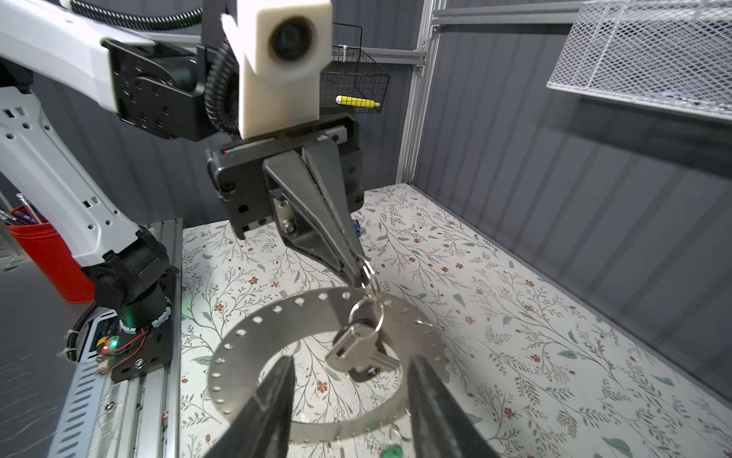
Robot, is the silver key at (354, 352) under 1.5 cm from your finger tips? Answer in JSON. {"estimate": false}
